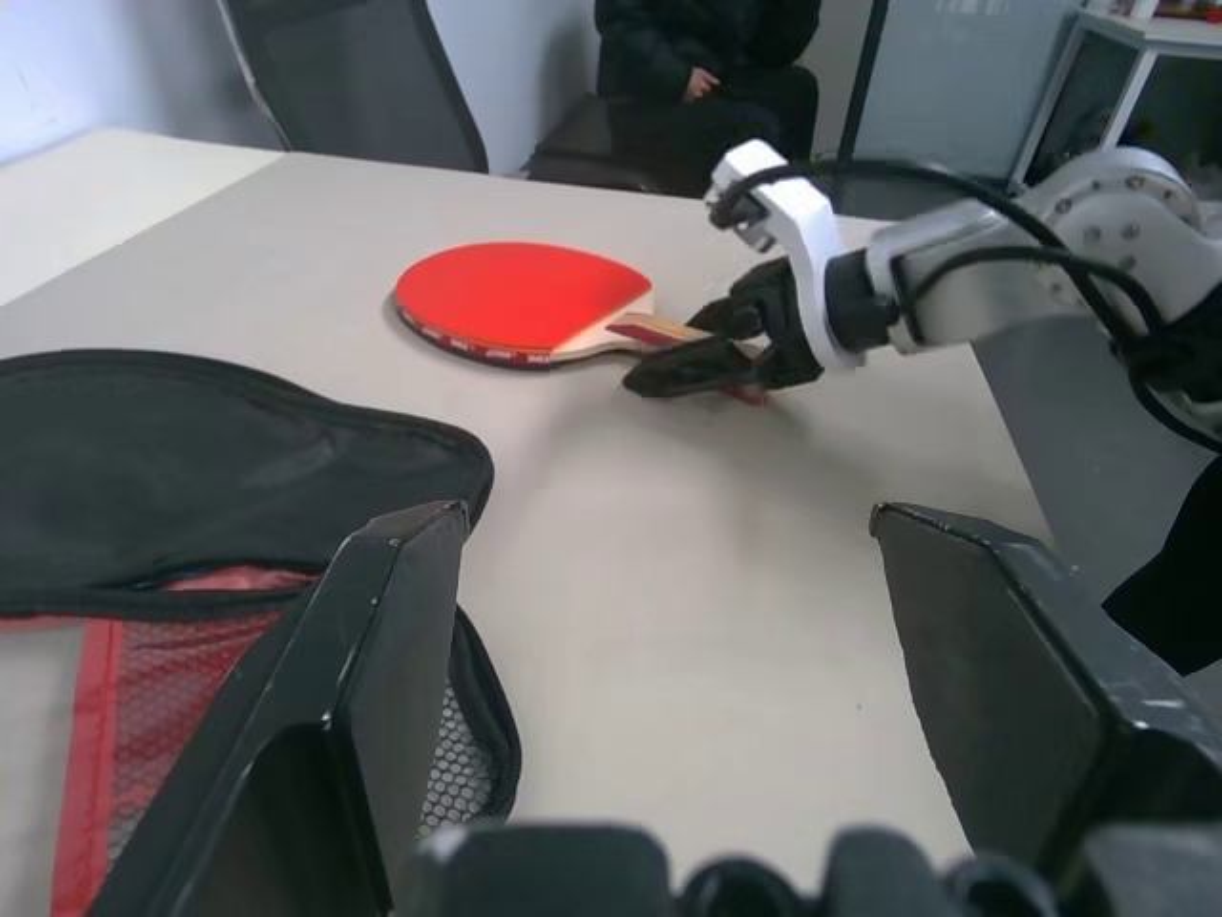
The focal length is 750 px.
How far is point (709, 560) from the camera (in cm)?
33.0
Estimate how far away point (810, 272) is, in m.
0.352
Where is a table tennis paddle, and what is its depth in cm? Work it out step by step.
Location: (506, 304)
Endpoints: (398, 305), (652, 305)
Size in the image = 652 - 398 = 254 px
Actual size ≈ 17.1 cm
Depth = focal length × actual size / size in the image = 750 × 17.1 / 254 = 50.5 cm
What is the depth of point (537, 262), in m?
0.560
